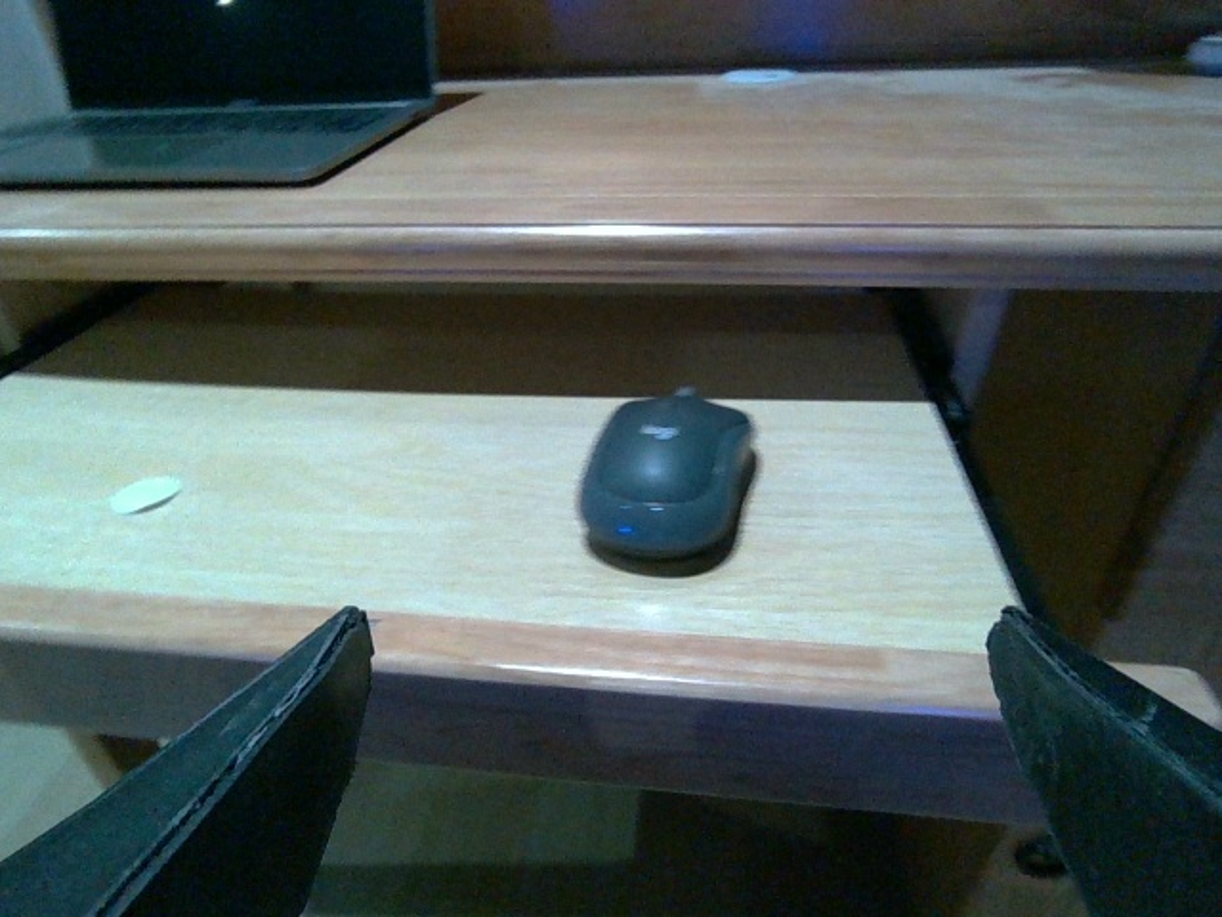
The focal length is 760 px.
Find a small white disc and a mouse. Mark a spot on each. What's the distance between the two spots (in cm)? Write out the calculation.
Small white disc: at (146, 495), depth ≈ 32.0 cm
Mouse: at (667, 474), depth ≈ 25.8 cm
Gap in the image plane ≈ 21.7 cm
Depth gap = 32.0 - 25.8 = 6.2 cm
Total distance = √(gap in the image plane² + depth gap²) = √(21.7² + 6.2²) = 22.6 cm
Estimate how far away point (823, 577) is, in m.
0.259
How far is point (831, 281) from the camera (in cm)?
32.8
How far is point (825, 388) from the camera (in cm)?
36.3
